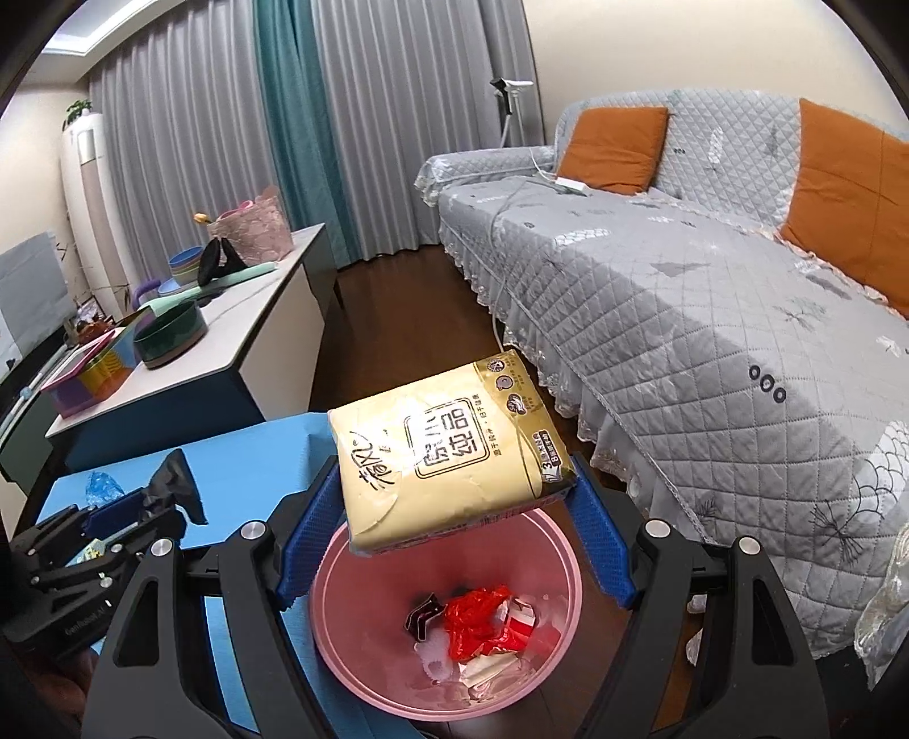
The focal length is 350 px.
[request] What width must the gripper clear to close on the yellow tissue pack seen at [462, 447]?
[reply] 6.8 cm
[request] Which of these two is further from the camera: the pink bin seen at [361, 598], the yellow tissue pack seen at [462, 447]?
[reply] The pink bin
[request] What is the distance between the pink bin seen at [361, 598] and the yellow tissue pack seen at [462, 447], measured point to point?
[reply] 34.8 cm
